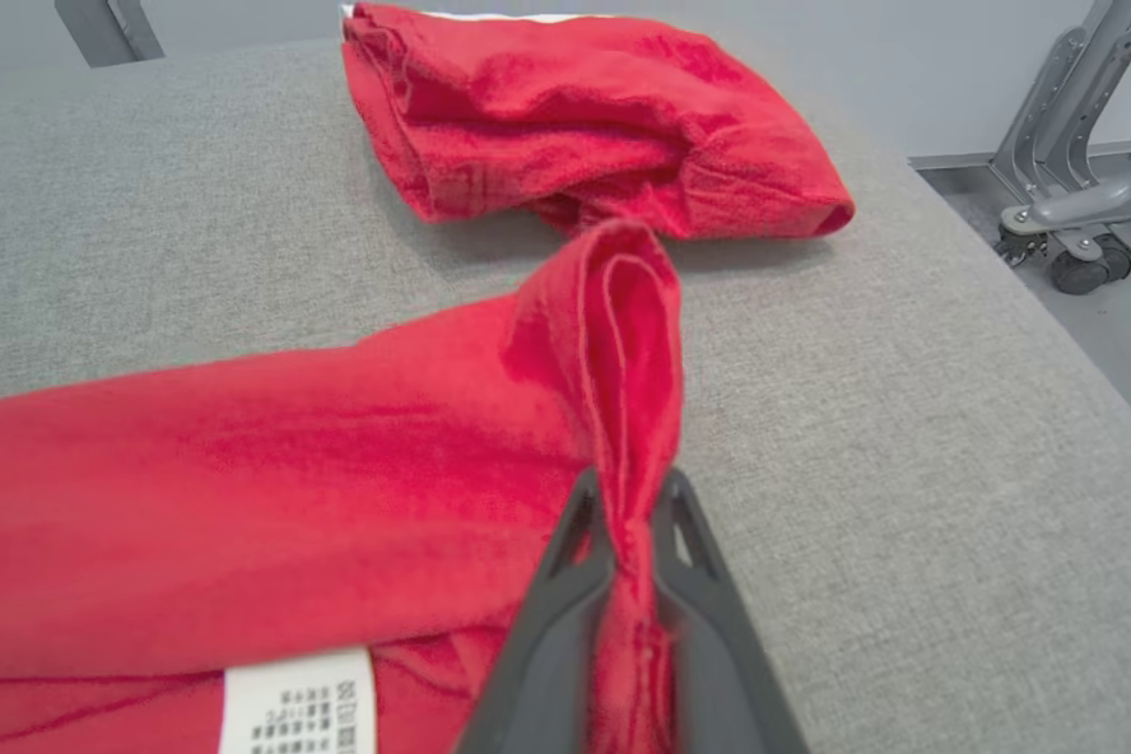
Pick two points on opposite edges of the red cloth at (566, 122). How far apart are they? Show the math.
Physical size ~ 13.7 cm
Edges: (359, 111), (816, 137)
Size in the image = sqrt((816 - 359)**2 + (137 - 111)**2) = 458 px
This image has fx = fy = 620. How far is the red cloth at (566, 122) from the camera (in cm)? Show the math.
Distance = focal length * physical size / size in the image = 620 * 13.7 / 458 = 18.5 cm
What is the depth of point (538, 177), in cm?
18.0
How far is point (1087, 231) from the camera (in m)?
0.723
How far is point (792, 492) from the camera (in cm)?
16.2
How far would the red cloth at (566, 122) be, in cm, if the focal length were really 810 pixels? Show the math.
Distance = focal length * physical size / size in the image = 810 * 13.7 / 458 = 24.2 cm
